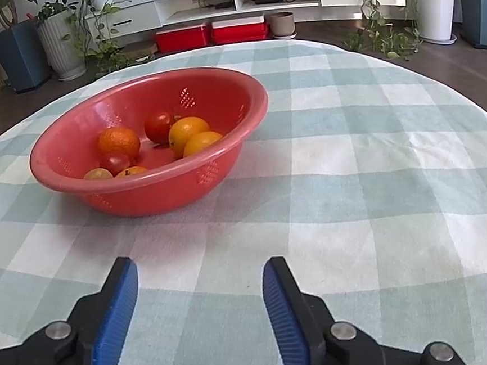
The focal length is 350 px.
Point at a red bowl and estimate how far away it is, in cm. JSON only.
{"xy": [226, 98], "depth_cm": 30.6}
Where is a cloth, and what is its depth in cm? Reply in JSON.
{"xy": [401, 208], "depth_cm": 20.4}
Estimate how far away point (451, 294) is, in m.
0.14
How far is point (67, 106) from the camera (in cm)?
49.1
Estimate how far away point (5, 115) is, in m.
2.17
